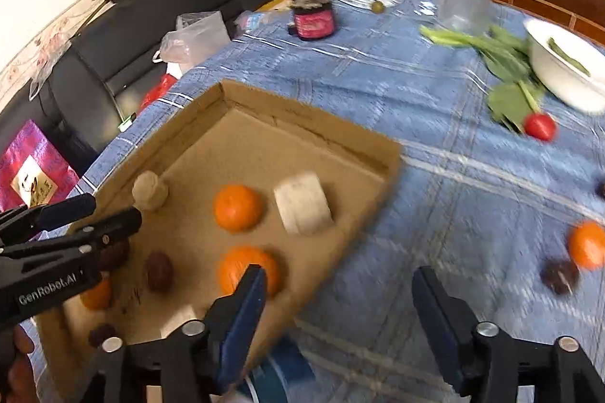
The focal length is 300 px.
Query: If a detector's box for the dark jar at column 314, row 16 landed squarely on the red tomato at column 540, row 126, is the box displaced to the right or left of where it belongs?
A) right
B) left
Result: A
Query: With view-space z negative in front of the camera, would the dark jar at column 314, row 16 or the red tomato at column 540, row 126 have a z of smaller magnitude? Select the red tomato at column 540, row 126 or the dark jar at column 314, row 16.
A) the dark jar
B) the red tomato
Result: B
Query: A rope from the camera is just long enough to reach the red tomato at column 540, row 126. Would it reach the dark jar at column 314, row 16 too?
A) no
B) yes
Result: A
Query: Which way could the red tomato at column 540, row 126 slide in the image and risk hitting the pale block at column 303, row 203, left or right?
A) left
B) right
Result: A
